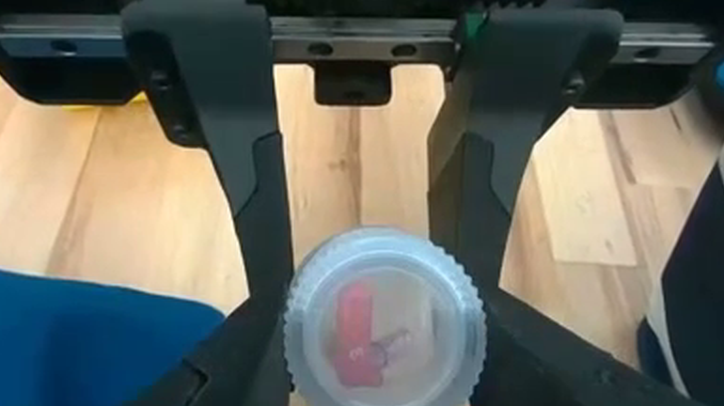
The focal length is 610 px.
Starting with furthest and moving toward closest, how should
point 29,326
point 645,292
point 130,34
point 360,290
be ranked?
point 645,292, point 29,326, point 130,34, point 360,290

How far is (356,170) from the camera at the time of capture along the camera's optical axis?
315mm

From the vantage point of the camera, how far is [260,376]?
0.226 ft

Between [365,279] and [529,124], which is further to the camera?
[529,124]

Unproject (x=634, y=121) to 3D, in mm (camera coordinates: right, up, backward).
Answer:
(157, 47, -359)

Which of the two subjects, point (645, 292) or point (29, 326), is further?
point (645, 292)

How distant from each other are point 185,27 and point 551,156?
0.840 feet

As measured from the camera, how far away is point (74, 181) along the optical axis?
0.291m

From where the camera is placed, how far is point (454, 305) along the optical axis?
0.096m

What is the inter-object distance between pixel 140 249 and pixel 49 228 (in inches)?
1.75

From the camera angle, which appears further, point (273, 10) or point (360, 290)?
point (273, 10)

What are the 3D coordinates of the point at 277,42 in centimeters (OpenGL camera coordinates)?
(-2.1, 3.9, -14.8)

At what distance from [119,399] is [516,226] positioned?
20.8 centimetres

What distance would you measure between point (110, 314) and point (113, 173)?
0.438 feet

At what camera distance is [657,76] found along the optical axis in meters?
0.162

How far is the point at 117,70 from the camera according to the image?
151 millimetres

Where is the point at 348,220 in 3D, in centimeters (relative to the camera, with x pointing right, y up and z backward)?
(-0.7, -0.9, -29.7)

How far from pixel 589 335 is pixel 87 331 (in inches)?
8.23

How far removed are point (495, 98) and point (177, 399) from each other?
0.097m

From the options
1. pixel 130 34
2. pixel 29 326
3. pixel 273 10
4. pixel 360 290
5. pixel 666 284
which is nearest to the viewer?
pixel 360 290

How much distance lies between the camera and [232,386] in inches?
2.61

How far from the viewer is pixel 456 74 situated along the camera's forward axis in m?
0.144

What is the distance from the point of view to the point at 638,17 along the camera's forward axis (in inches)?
5.64
